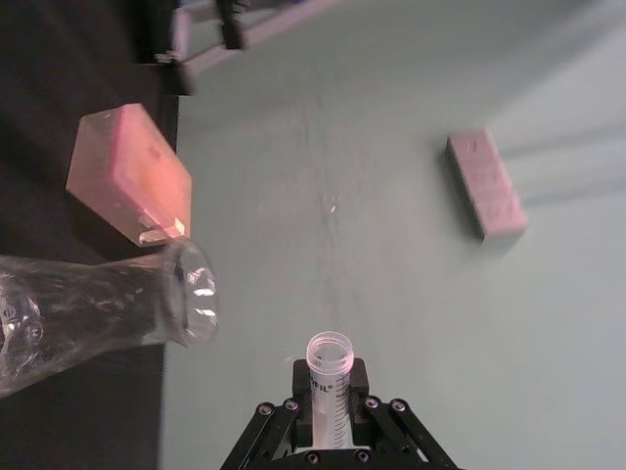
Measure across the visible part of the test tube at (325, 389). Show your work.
Physical size ≈ 1.5 cm
Edge pixels: (311, 389), (349, 389)
Apparent size = 349 − 311 = 38 px
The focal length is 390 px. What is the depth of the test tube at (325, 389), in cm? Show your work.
Distance = focal length × physical size / apparent size = 390 × 1.5 / 38 = 15.4 cm
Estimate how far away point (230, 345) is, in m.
0.77
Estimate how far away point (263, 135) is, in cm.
98.6
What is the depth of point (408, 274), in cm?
77.8
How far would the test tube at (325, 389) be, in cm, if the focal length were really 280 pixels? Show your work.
Distance = focal length × physical size / apparent size = 280 × 1.5 / 38 = 11.1 cm
